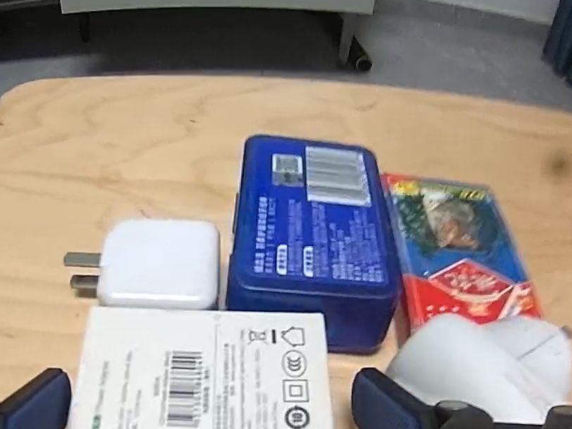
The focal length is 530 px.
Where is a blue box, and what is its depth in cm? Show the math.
Position in the image: (313, 235)
Endpoints: (233, 235), (396, 253)
Span in the image = sqrt((396 - 233)^2 + (253 - 235)^2) = 164 px
Real span ≈ 5.9 cm
Distance = focal length * real span / span in the image = 530 * 5.9 / 164 = 19.1 cm
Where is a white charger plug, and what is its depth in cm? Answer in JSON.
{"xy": [162, 263], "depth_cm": 18.0}
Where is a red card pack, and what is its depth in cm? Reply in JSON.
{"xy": [461, 263], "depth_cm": 19.5}
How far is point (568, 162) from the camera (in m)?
0.283
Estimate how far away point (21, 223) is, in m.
0.232
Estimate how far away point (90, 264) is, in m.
0.214
